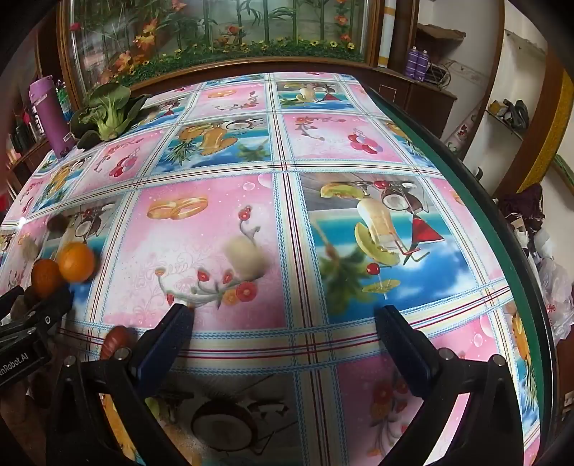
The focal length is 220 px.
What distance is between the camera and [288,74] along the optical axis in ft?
1.170

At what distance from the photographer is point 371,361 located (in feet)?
0.312

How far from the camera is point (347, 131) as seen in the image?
0.239m

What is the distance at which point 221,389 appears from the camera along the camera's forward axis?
0.286 feet

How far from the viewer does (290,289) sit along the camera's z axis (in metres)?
0.121

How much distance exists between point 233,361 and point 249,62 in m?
1.183

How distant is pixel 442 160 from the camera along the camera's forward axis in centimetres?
22.0

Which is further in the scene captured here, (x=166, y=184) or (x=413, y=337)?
(x=166, y=184)

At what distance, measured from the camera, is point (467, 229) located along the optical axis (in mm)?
150

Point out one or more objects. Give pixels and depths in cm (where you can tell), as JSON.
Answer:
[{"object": "oranges", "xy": [76, 261]}, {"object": "reddish fruit", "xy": [114, 340], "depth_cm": 8.8}, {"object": "purple bottle", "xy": [50, 114]}]

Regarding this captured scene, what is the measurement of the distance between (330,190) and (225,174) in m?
0.090

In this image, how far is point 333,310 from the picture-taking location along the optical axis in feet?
0.372

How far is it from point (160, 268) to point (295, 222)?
0.095 meters

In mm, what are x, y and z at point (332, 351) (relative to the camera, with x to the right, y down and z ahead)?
(24, 55, 100)

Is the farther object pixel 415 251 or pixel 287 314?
pixel 415 251

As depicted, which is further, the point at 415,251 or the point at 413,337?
the point at 415,251

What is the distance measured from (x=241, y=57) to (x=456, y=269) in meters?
1.235

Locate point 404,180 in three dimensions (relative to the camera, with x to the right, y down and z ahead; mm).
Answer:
(115, -60, 184)
